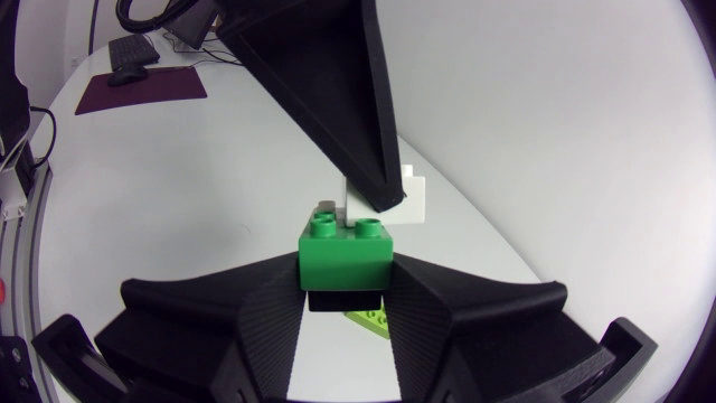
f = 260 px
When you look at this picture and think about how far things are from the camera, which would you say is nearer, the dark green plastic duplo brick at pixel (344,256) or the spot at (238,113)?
The dark green plastic duplo brick at pixel (344,256)

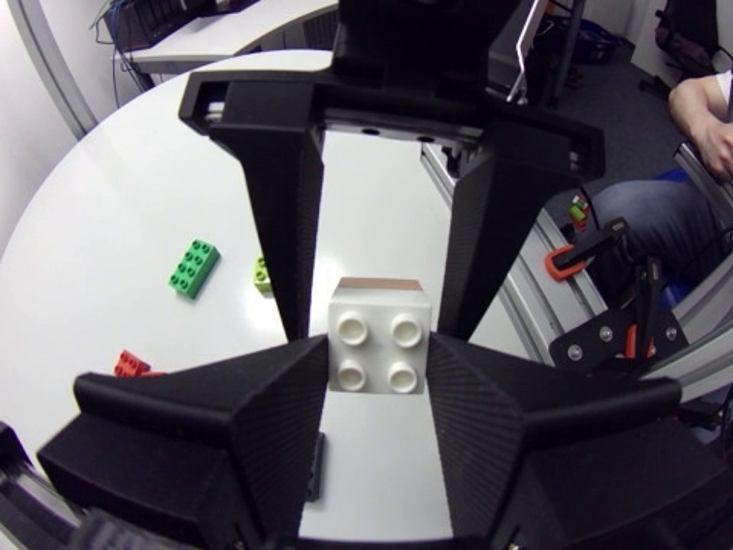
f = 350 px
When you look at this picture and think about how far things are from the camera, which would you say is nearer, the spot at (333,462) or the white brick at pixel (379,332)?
The white brick at pixel (379,332)

